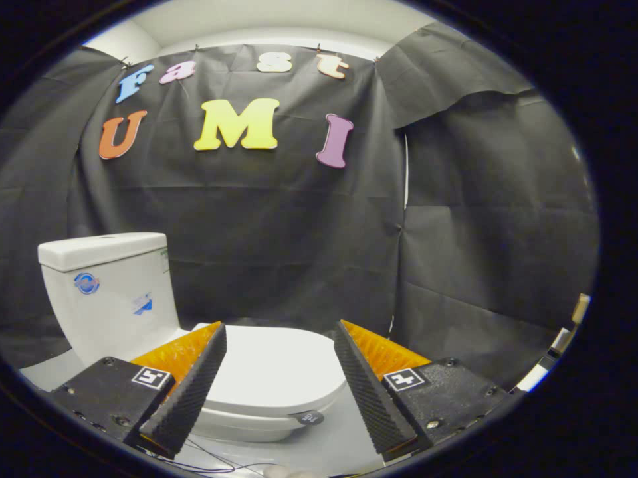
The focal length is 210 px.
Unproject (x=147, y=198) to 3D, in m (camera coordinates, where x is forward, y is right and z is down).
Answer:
(0.791, -0.834, -0.243)

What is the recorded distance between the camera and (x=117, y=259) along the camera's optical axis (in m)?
0.273

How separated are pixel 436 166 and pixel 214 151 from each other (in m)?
0.971

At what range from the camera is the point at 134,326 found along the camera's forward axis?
0.298 m

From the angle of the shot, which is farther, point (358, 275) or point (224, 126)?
point (358, 275)

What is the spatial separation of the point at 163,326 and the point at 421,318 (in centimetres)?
94.2

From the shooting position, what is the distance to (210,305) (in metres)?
0.976

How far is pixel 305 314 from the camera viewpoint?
1.084m

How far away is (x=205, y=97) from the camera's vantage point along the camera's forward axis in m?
0.742

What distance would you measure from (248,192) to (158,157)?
536 mm

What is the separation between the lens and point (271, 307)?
3.433 feet

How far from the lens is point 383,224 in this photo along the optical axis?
99.2 centimetres

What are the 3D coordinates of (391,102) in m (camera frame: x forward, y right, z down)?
(0.830, 0.414, -0.796)

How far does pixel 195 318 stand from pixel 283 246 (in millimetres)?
688

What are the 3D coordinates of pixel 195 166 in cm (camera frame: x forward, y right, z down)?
(82.1, -56.2, -39.8)

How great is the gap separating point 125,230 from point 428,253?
1.456m

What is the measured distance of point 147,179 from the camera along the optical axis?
0.768m

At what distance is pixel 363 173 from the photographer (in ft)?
3.209

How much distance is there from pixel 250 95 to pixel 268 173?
1.656 feet
